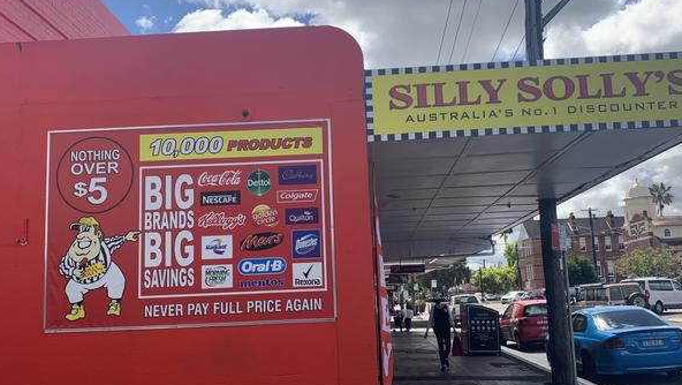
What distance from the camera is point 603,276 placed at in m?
79.3

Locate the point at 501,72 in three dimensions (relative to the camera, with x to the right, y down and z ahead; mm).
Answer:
(1860, -1393, 7193)

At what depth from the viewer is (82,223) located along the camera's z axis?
5.93 m

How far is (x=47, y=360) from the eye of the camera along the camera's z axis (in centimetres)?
576

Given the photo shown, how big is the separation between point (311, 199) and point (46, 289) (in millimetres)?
2632

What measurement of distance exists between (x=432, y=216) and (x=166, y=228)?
10.0 metres

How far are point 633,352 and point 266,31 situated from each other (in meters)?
9.07

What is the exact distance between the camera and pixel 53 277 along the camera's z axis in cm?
585

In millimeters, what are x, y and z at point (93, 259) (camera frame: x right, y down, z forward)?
(-2339, 638, 5857)

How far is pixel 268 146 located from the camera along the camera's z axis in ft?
19.6

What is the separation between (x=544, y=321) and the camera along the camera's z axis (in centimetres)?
1815

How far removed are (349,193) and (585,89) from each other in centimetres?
318

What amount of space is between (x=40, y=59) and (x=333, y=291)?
3720mm

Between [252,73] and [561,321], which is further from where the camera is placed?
[561,321]

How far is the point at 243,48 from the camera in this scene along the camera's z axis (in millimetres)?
6246

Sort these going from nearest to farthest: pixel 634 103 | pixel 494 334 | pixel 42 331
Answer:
pixel 42 331, pixel 634 103, pixel 494 334

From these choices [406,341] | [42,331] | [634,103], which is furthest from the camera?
[406,341]

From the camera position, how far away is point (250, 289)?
5.76 meters

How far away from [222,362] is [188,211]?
4.75 ft

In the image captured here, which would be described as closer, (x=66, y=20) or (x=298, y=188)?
(x=298, y=188)

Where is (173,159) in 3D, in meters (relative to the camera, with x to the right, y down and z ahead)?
(-1.62, -0.32, 5.99)

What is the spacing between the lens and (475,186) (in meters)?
10.8

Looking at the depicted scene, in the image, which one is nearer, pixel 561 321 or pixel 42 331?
pixel 42 331
